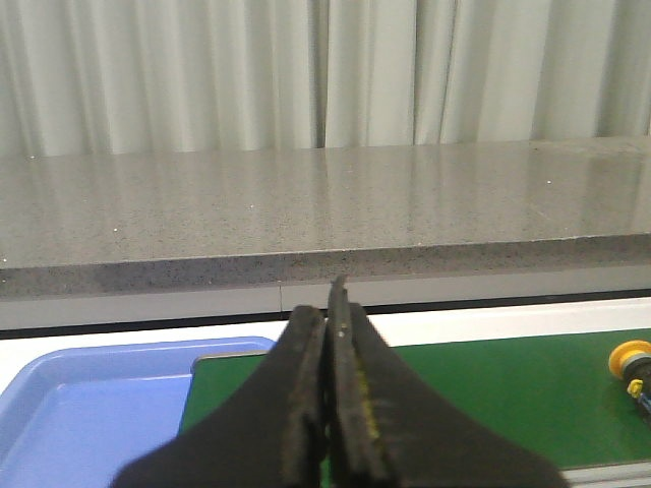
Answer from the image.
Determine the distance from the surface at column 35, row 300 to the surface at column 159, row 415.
247 mm.
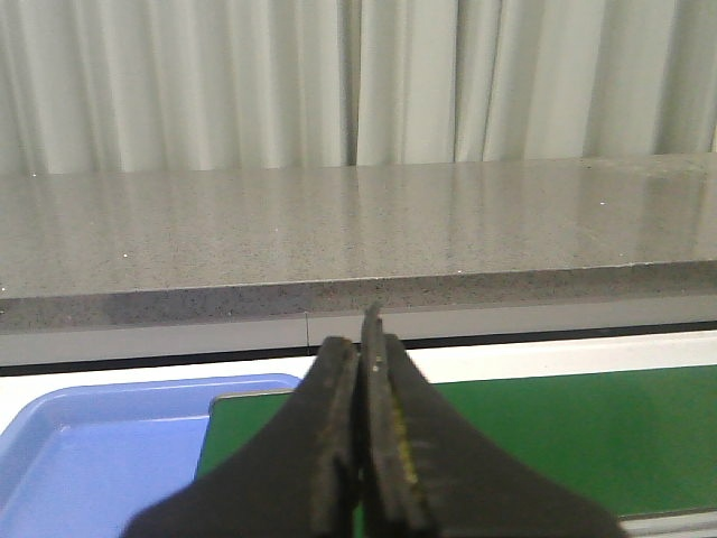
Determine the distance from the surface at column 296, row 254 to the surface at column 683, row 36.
1053 mm.
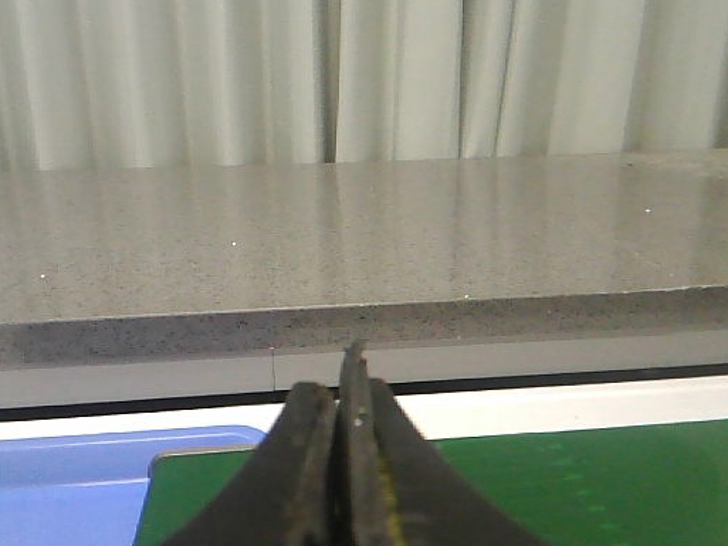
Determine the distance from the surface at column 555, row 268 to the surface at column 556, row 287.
48 mm.
